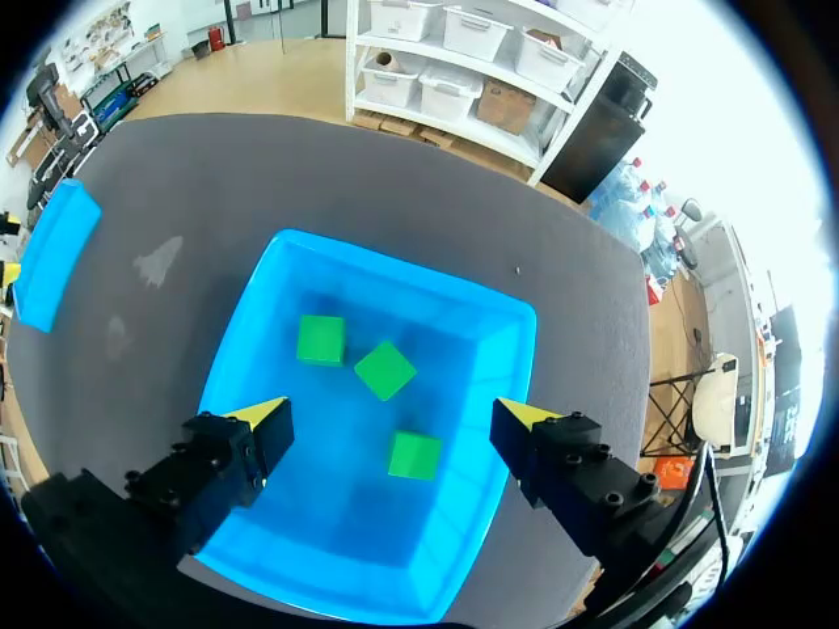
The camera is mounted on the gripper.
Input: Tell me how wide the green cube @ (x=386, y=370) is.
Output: 0.029 m
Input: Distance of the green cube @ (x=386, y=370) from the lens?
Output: 0.168 m
